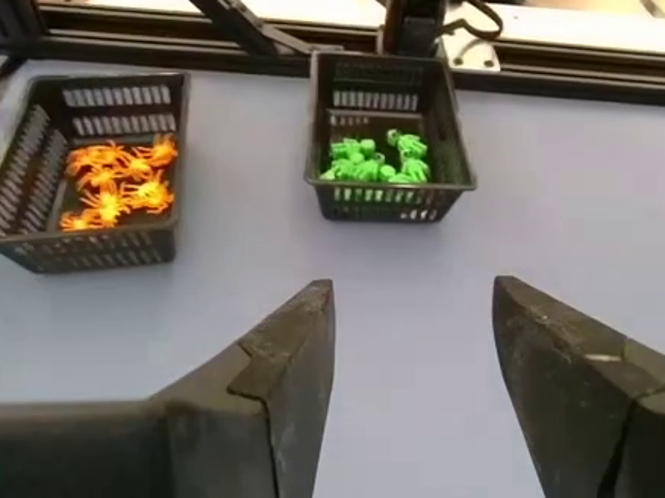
- Would the orange spider at x=149, y=196 sit on the left once the photo is rotated through 180 degrees?
- no
- With sorted(objs, key=lambda o: o.x), would the small orange spider-like trinket at x=105, y=202 appear before or after a detection at the image's centre column?
- before
